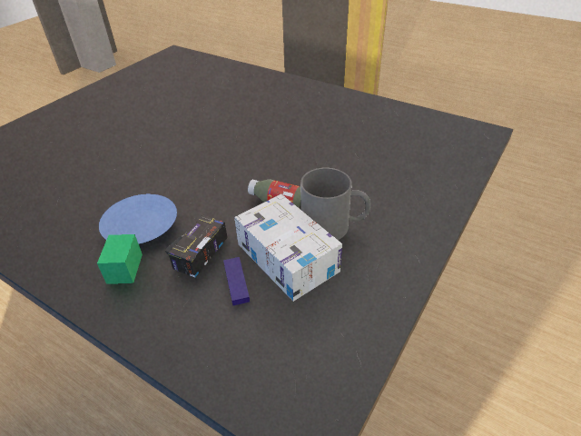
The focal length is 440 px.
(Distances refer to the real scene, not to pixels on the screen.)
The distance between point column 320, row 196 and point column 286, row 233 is 14.9 centimeters.
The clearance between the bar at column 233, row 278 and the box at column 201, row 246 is 3.0 centimeters.
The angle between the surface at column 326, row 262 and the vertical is 0 deg.
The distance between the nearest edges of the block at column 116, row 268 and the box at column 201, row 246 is 6.2 centimeters.
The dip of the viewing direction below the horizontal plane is 42 deg.
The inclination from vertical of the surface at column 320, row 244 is 90 deg.
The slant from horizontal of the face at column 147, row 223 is 0 deg.
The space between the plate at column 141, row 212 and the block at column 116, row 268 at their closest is 0.7 centimeters.
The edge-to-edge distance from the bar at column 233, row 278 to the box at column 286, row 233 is 2.0 centimeters.
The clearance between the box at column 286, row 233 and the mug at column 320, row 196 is 1.0 centimeters.
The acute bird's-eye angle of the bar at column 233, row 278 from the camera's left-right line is 75 deg.
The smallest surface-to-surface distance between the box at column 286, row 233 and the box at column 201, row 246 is 2.8 centimeters.
